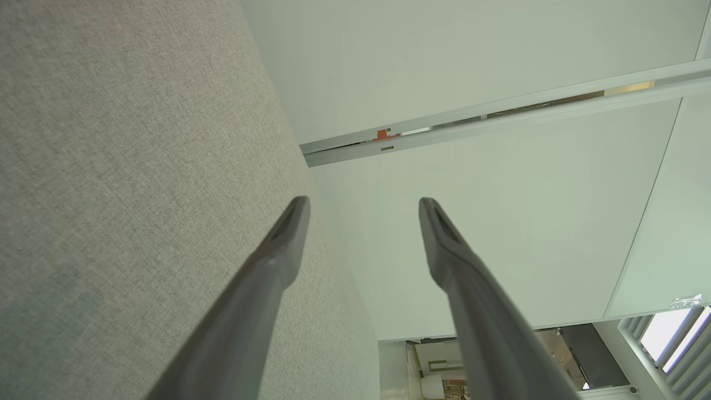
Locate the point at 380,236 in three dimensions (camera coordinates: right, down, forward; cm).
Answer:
(8.5, 15.6, 93.3)

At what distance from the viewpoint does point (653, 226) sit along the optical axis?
84.6 centimetres

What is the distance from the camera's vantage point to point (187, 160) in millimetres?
197

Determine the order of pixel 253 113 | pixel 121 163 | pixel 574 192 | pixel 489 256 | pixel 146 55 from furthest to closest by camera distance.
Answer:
pixel 489 256 → pixel 574 192 → pixel 253 113 → pixel 146 55 → pixel 121 163

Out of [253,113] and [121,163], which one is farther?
[253,113]

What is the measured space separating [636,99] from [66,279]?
1.00 m

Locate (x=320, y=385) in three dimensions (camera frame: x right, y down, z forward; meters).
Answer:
(-0.045, 0.248, 0.341)

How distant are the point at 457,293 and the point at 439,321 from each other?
129.9cm

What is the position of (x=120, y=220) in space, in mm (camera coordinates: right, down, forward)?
(-130, 16, 146)

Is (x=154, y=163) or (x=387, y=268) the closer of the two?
(x=154, y=163)

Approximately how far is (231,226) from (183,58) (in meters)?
0.14

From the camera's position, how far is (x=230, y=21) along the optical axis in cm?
29.2

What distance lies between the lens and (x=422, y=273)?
1020 millimetres

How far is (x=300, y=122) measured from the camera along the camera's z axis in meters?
0.72

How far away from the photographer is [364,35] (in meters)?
0.60

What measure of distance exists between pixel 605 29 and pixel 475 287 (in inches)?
31.19

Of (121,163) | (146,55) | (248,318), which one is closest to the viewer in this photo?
(248,318)

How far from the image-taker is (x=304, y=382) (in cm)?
30.4

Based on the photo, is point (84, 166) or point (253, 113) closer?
point (84, 166)

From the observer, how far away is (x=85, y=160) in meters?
0.13

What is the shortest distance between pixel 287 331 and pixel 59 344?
202 mm

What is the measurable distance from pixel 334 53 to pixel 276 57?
0.14 m

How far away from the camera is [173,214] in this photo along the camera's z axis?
178mm
